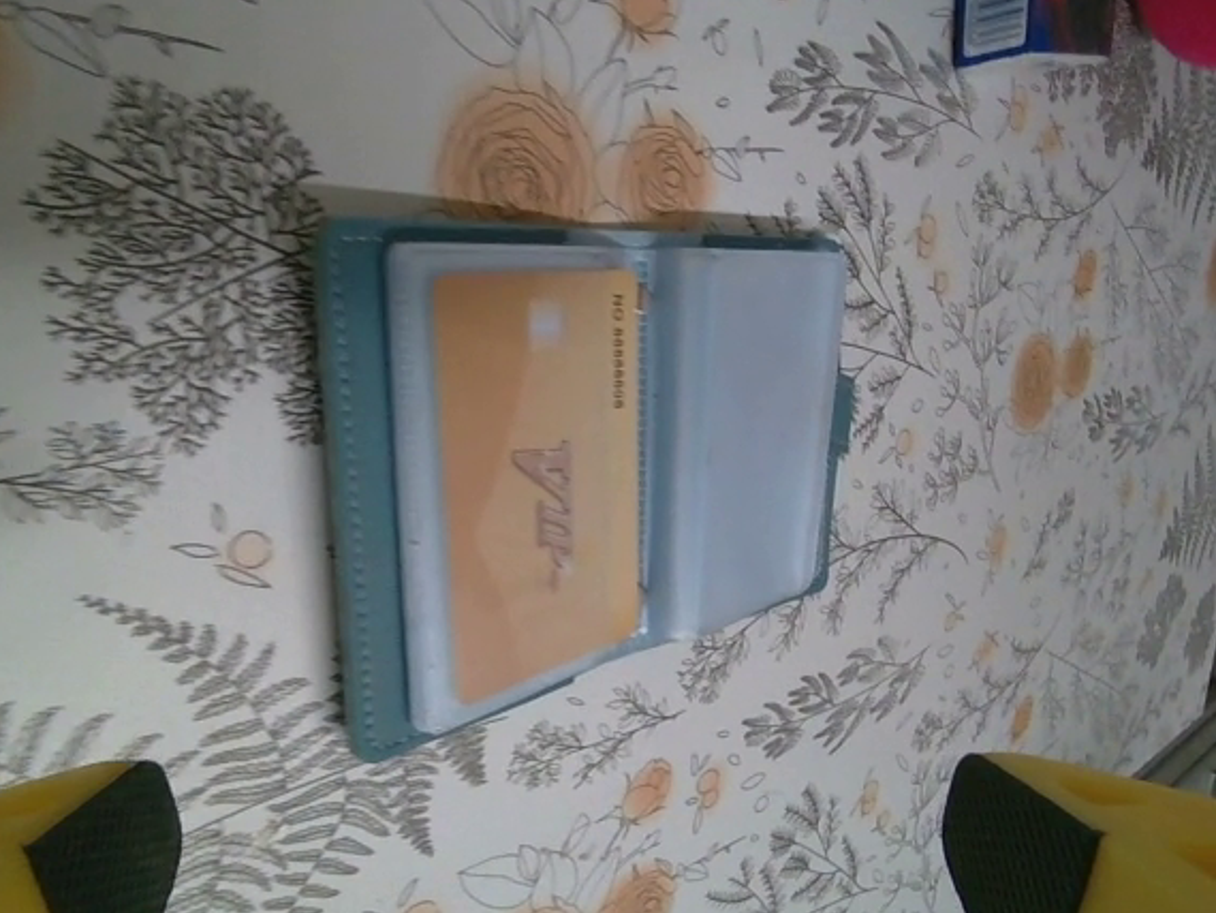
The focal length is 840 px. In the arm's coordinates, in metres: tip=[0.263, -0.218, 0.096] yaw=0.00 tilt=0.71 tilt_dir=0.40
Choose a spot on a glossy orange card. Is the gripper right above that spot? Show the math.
Glossy orange card: pixel (537, 480)
Where the gripper would land: (285, 611)
Gap right in the picture: about 0.050 m
Gap up in the picture: about 0.021 m
Picture right, in the arm's axes = (cos(yaw), sin(yaw)) = (cos(0.00), sin(0.00)) = (1.000, 0.000)
Picture up, in the arm's axes = (-sin(yaw), cos(yaw)) = (0.000, 1.000)
Move = gap right * picture right + gap up * picture up = 0.050 * (1.000, 0.000) + 0.021 * (0.000, 1.000) = (0.050, 0.021) m
New position = tip + move = (0.263, -0.218) + (0.050, 0.021) = (0.313, -0.197) m
Length of the move = sqrt(0.050^2 + 0.021^2) = 0.054 m
Lined up (within 0.02 m)? 0.054 >= 0.02, so no
